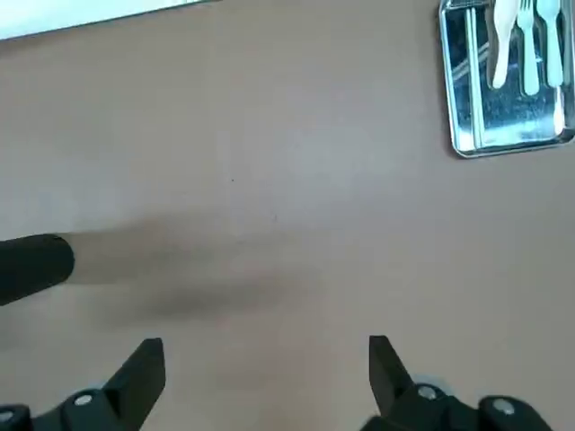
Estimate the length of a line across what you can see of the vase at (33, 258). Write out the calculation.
True size ≈ 9.0 cm
Edge pixels: (29, 236), (39, 291)
Apparent size = √((39 − 29)² + (291 − 236)²) = 56 px
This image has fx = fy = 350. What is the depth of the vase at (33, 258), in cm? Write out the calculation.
Distance = focal length × true size ÷ apparent size = 350 × 9.0 ÷ 56 = 56.2 cm
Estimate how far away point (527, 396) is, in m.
0.602
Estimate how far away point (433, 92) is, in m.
0.578
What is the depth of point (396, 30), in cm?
57.5
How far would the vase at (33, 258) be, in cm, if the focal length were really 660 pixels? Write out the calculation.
Distance = focal length × true size ÷ apparent size = 660 × 9.0 ÷ 56 = 106.1 cm
